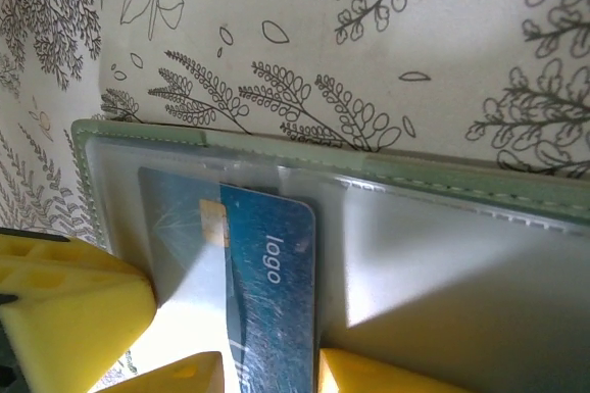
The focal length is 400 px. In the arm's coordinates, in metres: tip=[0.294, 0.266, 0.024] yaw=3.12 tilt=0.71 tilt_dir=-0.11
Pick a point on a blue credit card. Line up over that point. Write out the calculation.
Blue credit card: at (268, 280)
Spot straight below the gripper: (284, 357)
Offset right in the picture ≈ -0.004 m
Offset up in the picture ≈ 0.021 m
Picture right, in the arm's axes = (cos(yaw), sin(yaw)) = (cos(3.12), sin(3.12)) = (-1.000, 0.022)
Picture up, in the arm's axes = (-sin(yaw), cos(yaw)) = (-0.022, -1.000)
Move = offset right * picture right + offset up * picture up = -0.004 * (-1.000, 0.022) + 0.021 * (-0.022, -1.000) = (0.004, -0.021) m
New position = tip + move = (0.294, 0.266) + (0.004, -0.021) = (0.298, 0.245) m
Length of the move = sqrt(0.004^2 + (-0.021)^2) = 0.021 m
Lined up before the move (within 0.02 m)? 0.021 >= 0.02, so no
